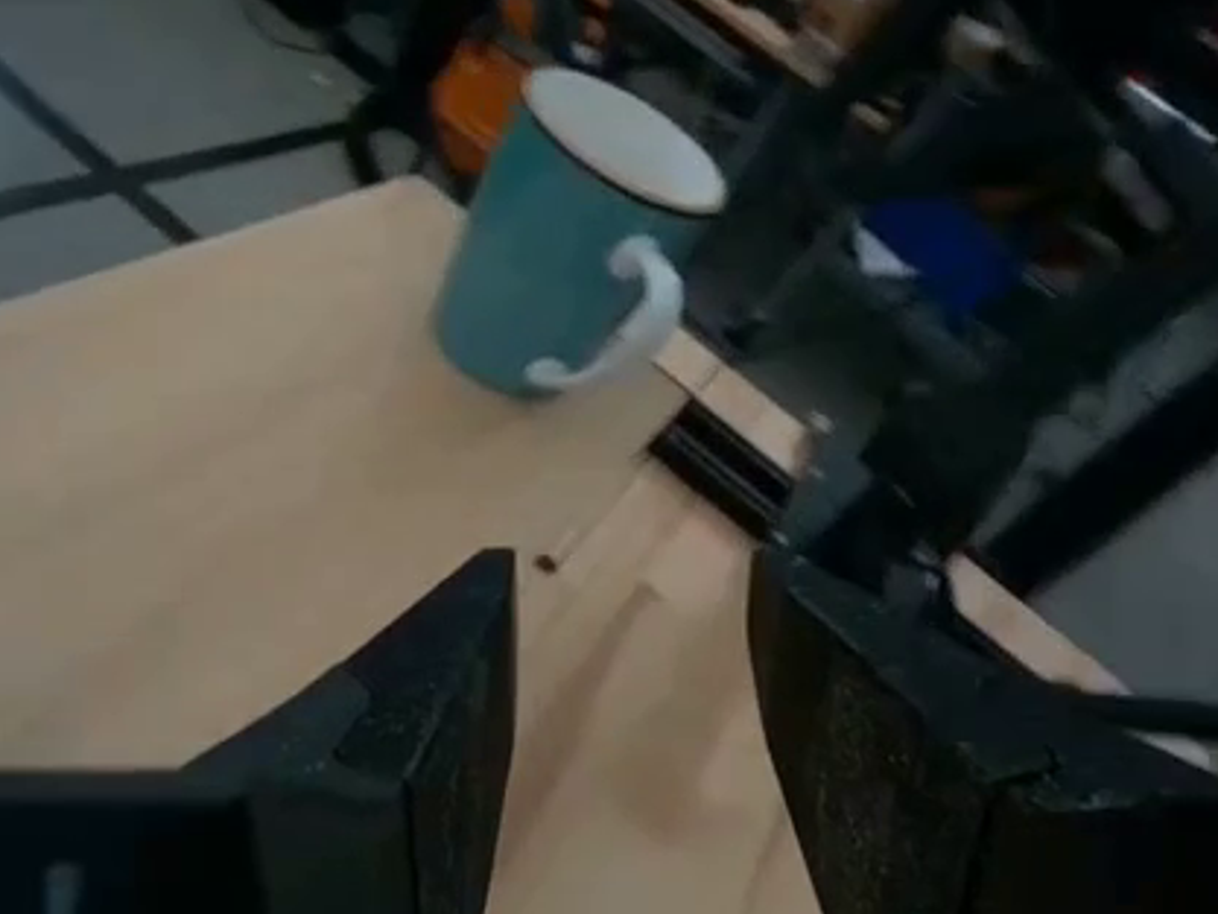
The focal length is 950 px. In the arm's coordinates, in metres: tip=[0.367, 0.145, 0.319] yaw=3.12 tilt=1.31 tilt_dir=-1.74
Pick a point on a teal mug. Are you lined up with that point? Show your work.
Teal mug: at (556, 235)
Spot straight below the gripper: below the image
Gap right in the image ~ 0.027 m
Gap up in the image ~ 0.271 m
Image right, in the arm's axes = (cos(yaw), sin(yaw)) = (cos(3.12), sin(3.12)) = (-1.000, 0.022)
Image up, in the arm's axes = (-sin(yaw), cos(yaw)) = (-0.022, -1.000)
Move = gap right * image right + gap up * image up = 0.027 * (-1.000, 0.022) + 0.271 * (-0.022, -1.000) = (-0.033, -0.270) m
New position = tip + move = (0.367, 0.145) + (-0.033, -0.270) = (0.334, -0.125) m
Distance to move = sqrt((-0.033)**2 + (-0.270)**2) = 0.272 m
Lined up (within 0.02 m)? 0.272 >= 0.02, so no
